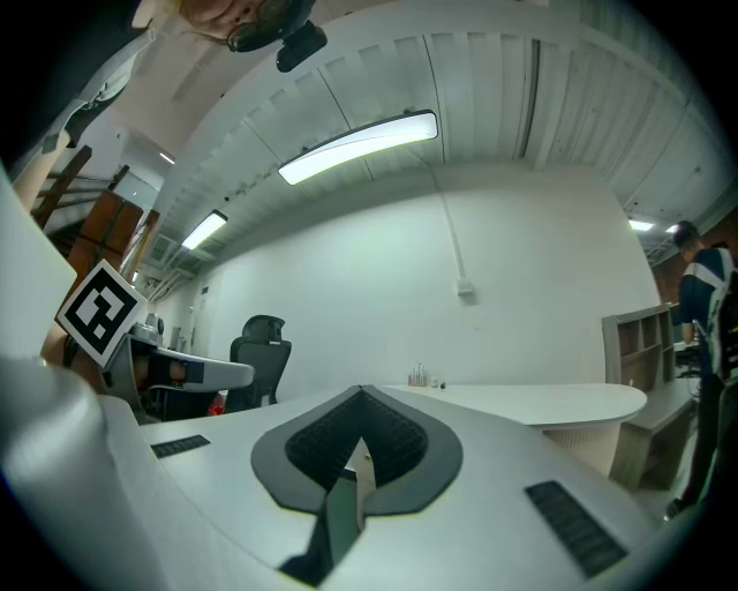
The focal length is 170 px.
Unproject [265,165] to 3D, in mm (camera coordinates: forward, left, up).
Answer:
(1298, 979, 1259)

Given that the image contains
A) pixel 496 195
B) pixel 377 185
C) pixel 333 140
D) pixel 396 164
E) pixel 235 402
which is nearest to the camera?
pixel 235 402

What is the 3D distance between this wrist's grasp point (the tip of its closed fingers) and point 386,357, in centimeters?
100.2

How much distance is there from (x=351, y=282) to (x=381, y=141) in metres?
1.01

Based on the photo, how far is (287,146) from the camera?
1.15m

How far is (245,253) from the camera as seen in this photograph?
6.668 ft

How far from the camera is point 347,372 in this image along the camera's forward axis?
1104 mm

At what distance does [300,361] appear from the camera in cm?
125.2

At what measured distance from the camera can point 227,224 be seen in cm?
197.0

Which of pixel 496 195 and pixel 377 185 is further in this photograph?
pixel 377 185

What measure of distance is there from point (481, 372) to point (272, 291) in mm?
1805

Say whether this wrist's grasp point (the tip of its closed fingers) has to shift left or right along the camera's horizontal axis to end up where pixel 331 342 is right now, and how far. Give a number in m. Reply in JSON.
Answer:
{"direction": "left", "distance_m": 0.253}

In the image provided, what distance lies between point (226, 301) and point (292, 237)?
1.25 m

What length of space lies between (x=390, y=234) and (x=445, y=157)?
951 millimetres

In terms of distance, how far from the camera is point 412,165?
138.5cm

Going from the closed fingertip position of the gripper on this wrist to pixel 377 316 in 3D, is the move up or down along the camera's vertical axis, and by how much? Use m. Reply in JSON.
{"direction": "down", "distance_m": 0.080}

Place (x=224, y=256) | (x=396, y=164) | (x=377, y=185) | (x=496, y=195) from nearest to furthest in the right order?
(x=496, y=195) < (x=396, y=164) < (x=377, y=185) < (x=224, y=256)

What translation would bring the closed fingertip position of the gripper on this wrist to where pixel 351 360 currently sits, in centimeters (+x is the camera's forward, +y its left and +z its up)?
(101.3, 10.5, -37.2)

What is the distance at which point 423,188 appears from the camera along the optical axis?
1.33 metres

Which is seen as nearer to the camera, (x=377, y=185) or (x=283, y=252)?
(x=377, y=185)

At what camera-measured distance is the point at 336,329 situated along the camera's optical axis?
1226 millimetres

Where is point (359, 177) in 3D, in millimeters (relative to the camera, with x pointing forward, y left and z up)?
(1506, 85, 1167)

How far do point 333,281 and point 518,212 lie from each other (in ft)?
5.00

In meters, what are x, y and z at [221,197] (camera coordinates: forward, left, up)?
(1.546, 1.734, 1.176)

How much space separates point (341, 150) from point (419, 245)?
2.812 feet

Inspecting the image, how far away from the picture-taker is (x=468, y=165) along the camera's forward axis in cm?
124.8

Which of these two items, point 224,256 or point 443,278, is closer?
point 443,278
